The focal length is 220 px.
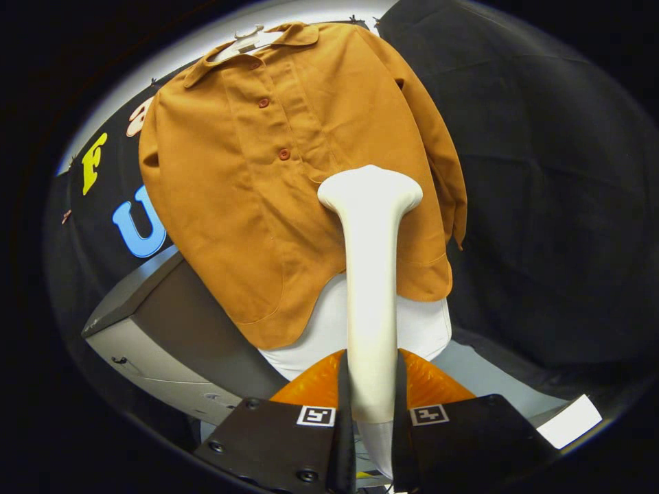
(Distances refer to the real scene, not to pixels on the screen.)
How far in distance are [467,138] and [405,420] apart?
760mm

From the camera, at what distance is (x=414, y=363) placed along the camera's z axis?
0.349 feet

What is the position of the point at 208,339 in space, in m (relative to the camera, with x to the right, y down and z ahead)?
(-0.210, 0.167, 0.305)

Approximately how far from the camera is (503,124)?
368 mm

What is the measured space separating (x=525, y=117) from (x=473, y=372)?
919mm

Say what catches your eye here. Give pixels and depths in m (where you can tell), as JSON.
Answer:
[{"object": "hanger", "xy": [246, 40]}, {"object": "brown shirt", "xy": [252, 185]}, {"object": "garment steamer", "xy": [371, 274], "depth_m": 0.128}]

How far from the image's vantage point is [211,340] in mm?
309

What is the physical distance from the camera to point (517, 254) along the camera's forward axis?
472 millimetres

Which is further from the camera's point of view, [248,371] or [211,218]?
[248,371]

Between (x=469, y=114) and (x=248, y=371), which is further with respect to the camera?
(x=469, y=114)

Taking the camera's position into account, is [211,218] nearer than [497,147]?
Yes

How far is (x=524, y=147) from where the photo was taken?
344mm

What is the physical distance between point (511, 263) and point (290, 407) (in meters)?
0.700

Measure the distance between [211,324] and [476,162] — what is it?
2.607ft

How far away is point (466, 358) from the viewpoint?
0.607 metres

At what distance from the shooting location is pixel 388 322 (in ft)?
0.389

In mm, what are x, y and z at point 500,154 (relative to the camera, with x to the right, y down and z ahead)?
(443, -305, 430)

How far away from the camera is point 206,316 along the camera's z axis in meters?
0.305
